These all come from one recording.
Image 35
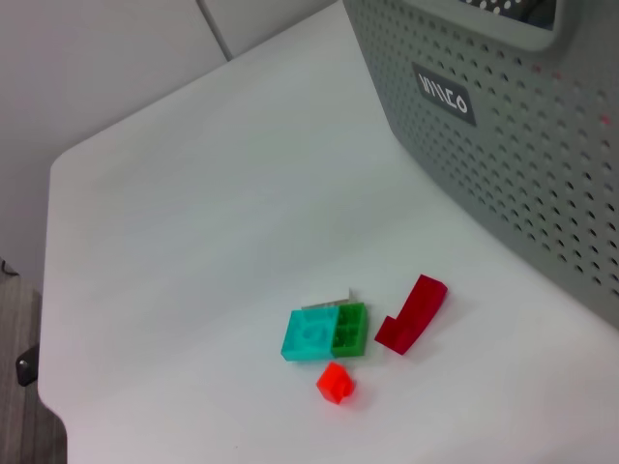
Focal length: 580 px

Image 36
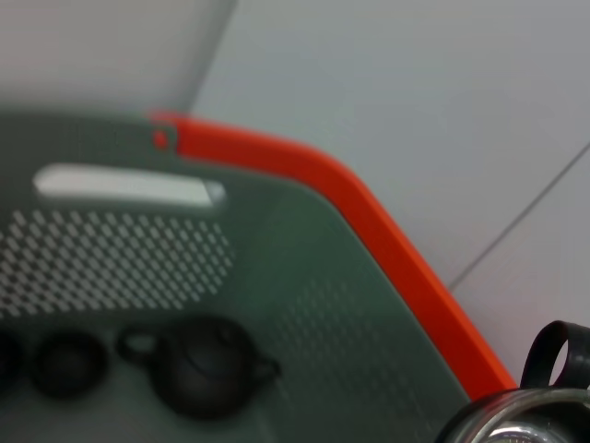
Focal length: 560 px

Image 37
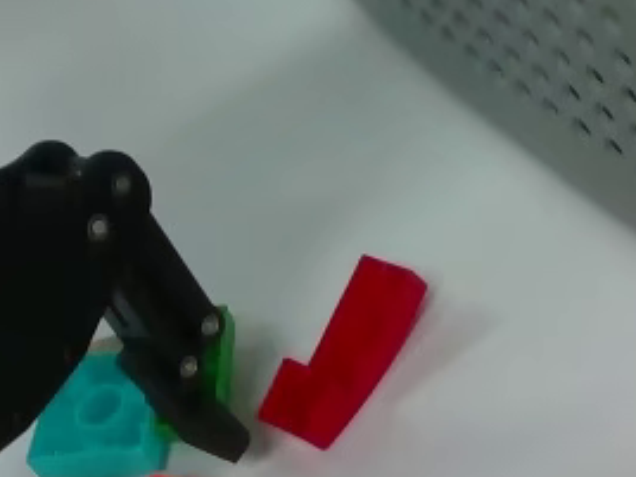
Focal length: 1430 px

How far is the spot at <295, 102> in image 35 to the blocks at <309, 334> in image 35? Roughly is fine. 29 cm
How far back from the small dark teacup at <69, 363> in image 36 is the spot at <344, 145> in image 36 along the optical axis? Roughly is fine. 10 cm
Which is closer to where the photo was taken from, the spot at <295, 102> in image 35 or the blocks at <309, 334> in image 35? the blocks at <309, 334> in image 35
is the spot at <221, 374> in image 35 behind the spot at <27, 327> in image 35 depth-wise no
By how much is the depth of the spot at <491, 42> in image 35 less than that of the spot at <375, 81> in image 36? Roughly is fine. 21 cm
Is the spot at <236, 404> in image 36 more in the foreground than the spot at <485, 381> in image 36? no
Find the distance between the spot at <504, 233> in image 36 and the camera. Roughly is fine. 35 cm
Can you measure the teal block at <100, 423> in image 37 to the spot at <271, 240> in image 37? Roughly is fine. 7 cm
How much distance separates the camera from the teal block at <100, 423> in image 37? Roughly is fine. 34 cm
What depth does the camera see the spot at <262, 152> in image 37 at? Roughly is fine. 40 cm
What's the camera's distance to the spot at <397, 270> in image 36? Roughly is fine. 33 cm
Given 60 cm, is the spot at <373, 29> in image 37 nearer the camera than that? yes
